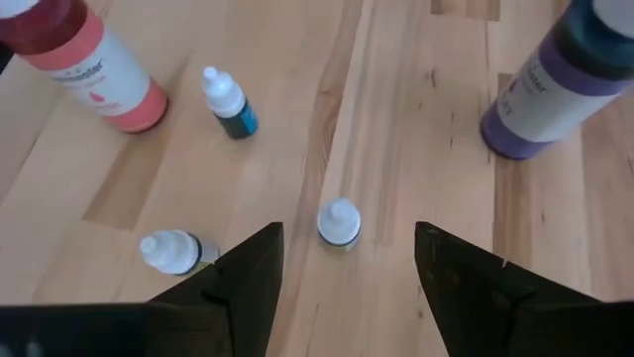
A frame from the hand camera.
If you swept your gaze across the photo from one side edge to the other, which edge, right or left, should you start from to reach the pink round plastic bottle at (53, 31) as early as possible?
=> left
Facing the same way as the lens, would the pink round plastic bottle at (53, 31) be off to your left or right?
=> left
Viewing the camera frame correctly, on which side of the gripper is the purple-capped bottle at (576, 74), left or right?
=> right
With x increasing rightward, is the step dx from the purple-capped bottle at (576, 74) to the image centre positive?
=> no
